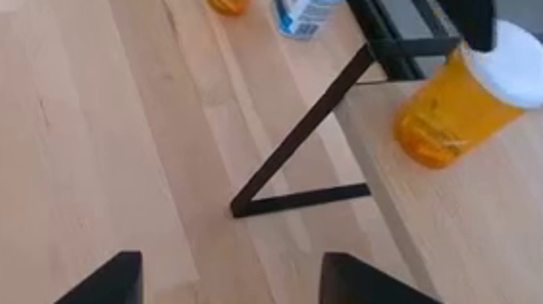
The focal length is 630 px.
Checking: how far is the point at <39, 85> from the point at <162, 201>?
(1) 3.7cm
(2) 2.1cm
(3) 6.8cm
(4) 12.4cm
4
Give me the depth of the point at <205, 89>.
(1) 32.8cm
(2) 14.4cm
(3) 21.7cm
(4) 49.6cm
4
How far are the point at <51, 160> and the point at <310, 147> from each other?
(1) 10.4cm
(2) 5.3cm
(3) 20.7cm
3
